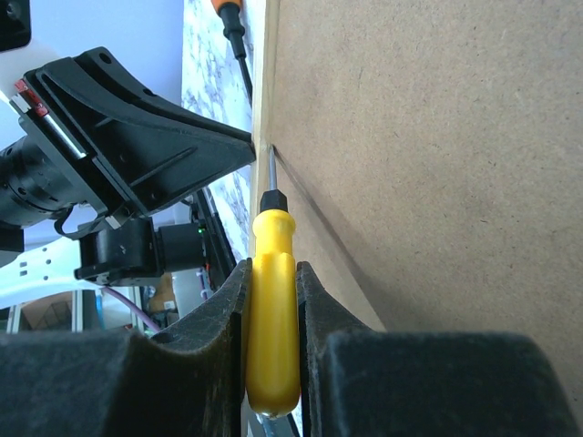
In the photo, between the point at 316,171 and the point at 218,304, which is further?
the point at 316,171

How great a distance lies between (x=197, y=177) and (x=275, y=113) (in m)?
0.07

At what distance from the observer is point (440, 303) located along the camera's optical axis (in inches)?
4.09

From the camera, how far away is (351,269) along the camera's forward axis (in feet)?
0.48

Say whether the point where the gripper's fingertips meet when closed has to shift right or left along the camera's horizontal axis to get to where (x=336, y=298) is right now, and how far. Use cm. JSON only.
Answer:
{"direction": "right", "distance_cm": 2.5}

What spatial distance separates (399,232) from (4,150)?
0.887 feet

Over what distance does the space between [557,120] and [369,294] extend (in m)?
0.09

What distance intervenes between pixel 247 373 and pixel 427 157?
7.4 cm

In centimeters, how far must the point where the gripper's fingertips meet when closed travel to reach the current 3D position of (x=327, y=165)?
4.8

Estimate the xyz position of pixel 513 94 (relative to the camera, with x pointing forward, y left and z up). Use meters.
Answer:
(0.073, -0.045, 0.026)

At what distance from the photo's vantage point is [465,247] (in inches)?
3.61

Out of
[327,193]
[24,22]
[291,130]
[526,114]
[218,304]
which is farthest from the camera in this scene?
[24,22]

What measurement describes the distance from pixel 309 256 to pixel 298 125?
66 millimetres

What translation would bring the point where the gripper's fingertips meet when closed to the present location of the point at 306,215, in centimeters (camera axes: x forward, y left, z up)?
(3.2, -1.2, 2.2)

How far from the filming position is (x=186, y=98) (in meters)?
0.55

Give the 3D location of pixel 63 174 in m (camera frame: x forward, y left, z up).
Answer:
(0.228, 0.149, 0.030)

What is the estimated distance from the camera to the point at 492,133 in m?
0.08

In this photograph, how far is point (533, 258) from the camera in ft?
0.25

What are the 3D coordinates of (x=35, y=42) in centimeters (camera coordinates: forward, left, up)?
(22.1, 16.2, 11.2)

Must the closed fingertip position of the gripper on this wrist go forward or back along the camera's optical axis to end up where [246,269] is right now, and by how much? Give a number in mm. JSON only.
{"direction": "back", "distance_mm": 20}

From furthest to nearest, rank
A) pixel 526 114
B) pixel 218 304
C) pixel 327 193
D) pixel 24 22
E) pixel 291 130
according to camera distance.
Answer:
pixel 24 22
pixel 291 130
pixel 327 193
pixel 218 304
pixel 526 114

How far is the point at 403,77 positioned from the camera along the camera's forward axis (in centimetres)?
10.2

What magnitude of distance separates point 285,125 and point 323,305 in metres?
0.12

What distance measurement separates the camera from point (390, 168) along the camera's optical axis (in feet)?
0.38

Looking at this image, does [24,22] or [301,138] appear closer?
[301,138]

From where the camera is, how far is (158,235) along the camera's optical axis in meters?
0.45
